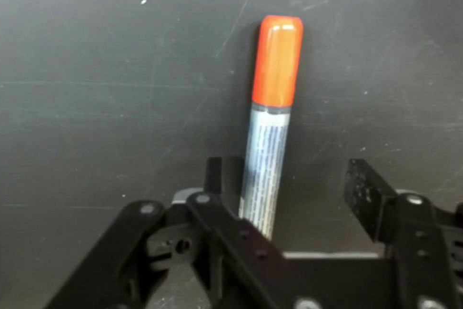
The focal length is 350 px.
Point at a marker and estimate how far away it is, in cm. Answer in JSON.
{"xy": [280, 37], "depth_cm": 14.2}
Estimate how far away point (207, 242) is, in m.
0.105
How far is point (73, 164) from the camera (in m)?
0.176
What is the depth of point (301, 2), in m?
0.152
